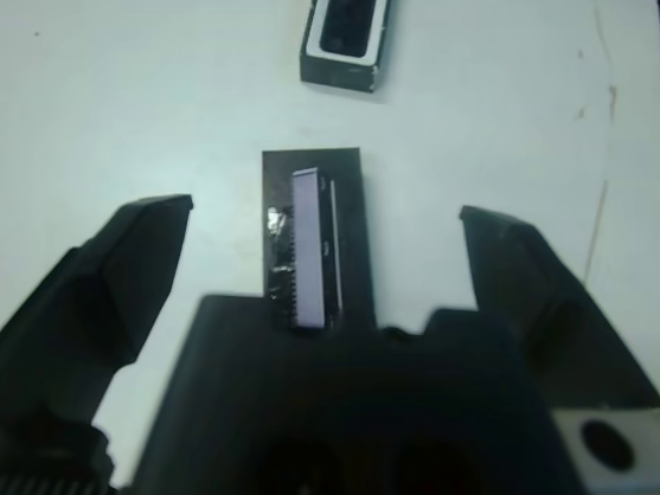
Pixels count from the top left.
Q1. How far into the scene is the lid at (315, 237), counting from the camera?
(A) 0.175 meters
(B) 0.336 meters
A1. (A)

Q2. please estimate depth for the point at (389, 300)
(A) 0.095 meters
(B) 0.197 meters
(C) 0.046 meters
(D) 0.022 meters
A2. (B)

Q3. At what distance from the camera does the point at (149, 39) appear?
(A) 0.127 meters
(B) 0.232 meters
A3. (B)

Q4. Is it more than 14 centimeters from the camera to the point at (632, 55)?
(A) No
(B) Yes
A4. (B)

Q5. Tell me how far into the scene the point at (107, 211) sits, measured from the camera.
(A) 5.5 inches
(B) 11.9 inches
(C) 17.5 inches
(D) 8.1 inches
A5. (D)

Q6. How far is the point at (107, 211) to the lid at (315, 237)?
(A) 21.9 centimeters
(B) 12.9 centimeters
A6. (B)

